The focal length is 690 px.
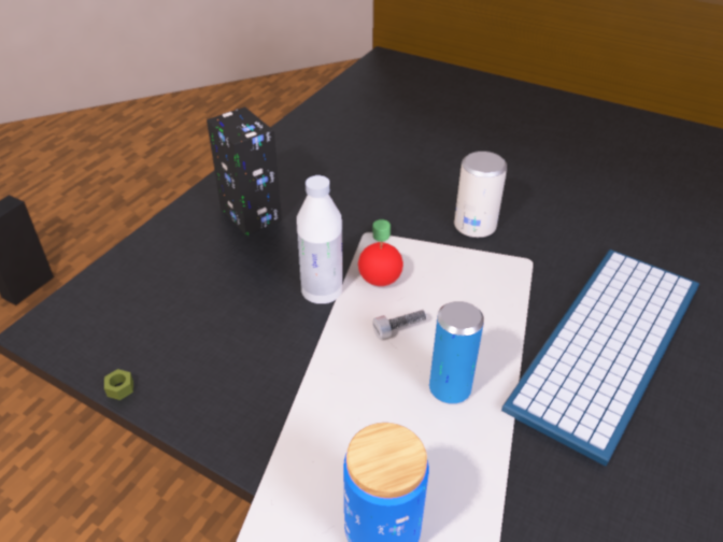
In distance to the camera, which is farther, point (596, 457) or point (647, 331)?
point (647, 331)

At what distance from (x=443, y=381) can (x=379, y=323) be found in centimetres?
13.2

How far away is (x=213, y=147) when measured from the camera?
3.473 ft

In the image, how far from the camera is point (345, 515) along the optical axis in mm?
691

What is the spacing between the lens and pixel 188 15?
8.962 ft

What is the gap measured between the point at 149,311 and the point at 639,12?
1.030 meters

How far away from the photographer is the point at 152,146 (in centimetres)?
258.3

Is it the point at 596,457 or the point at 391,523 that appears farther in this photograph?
the point at 596,457

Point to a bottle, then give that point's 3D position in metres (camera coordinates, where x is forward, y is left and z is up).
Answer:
(320,243), at (0.909, 0.055, 0.036)

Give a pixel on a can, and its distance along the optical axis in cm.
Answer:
(455, 352), 78.7 cm

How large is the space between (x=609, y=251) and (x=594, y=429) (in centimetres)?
33.7

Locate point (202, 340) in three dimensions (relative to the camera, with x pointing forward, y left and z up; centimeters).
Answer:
(92.9, 21.7, -9.5)

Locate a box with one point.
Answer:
(245, 169)

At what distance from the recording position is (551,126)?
4.435 feet

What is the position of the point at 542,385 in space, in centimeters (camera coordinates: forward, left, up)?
(86.2, -22.3, -14.2)

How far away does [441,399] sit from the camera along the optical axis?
2.788 feet

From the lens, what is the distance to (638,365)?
2.902 ft

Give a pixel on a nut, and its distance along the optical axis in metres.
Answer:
[118,389], 0.844 metres

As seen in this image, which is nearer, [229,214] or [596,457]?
[596,457]

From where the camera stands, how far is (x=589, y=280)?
1007 mm

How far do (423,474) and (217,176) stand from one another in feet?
2.107
